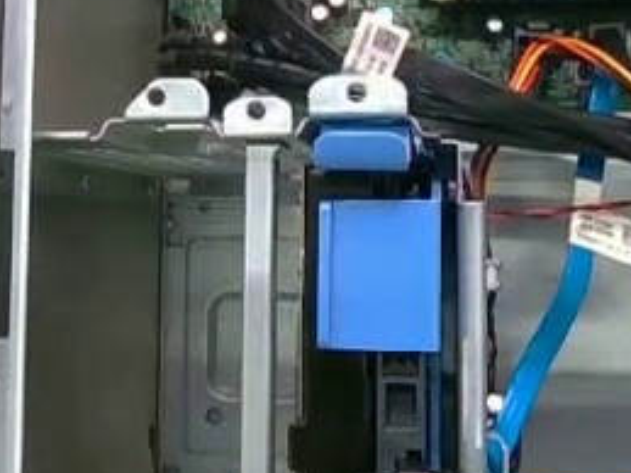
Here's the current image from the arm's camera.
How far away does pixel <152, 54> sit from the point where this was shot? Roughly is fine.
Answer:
12 in
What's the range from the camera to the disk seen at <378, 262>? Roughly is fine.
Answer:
7 in
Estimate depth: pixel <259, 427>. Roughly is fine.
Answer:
7 in
